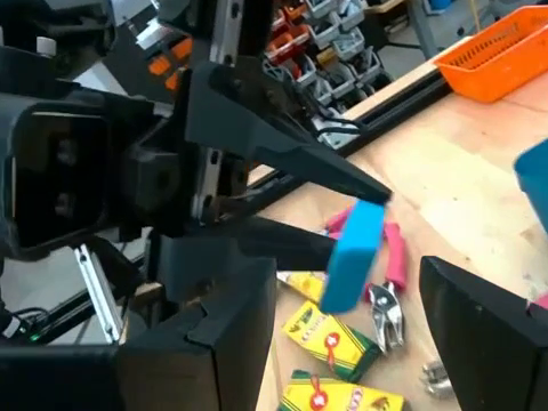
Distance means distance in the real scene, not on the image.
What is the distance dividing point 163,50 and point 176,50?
0.07 m

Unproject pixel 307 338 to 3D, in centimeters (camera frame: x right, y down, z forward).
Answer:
(2.9, 11.3, 31.2)

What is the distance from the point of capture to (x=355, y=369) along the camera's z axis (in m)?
0.27

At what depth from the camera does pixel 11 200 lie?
4.57 inches

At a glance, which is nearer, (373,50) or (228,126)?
(228,126)

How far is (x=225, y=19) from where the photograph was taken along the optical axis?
0.15 m

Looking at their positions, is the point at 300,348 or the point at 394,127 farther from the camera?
the point at 394,127

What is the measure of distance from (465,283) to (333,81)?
2221 mm

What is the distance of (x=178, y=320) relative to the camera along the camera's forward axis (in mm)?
69

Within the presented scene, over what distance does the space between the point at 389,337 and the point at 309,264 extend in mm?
169

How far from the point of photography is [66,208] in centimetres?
13.5

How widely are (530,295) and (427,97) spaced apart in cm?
37.6

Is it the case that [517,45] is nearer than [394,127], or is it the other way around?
[517,45]

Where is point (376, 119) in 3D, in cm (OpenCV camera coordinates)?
(16.0, -13.4, 56.5)

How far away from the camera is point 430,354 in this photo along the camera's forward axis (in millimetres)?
251

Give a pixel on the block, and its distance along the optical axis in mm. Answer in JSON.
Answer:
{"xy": [355, 254], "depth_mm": 101}

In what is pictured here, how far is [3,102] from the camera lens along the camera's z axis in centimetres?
11.9

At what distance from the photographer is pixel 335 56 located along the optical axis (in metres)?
2.06
